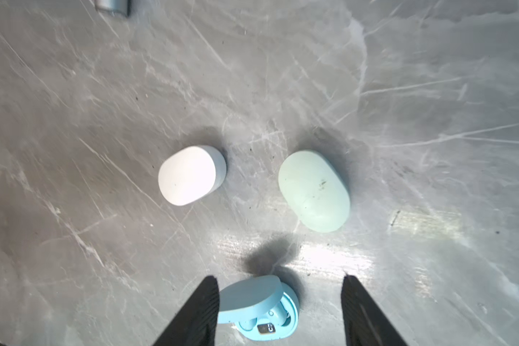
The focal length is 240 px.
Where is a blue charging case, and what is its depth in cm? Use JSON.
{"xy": [260, 304], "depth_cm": 16.6}
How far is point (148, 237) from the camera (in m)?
0.25
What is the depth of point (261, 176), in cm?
21.2
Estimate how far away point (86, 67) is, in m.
0.26
